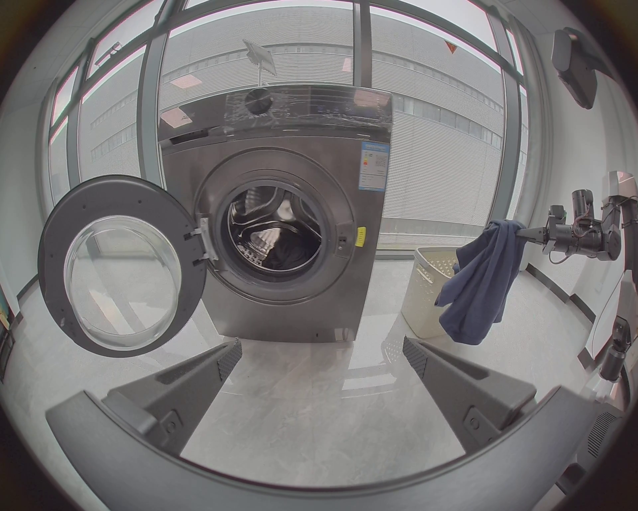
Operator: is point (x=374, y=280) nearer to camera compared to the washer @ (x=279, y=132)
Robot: No
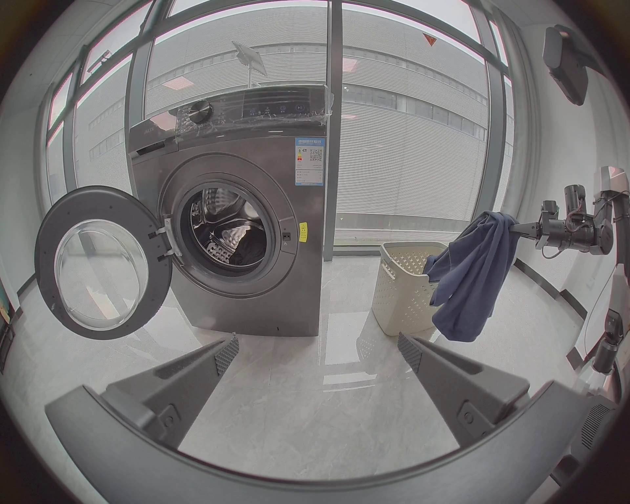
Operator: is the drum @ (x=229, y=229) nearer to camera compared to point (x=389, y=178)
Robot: Yes
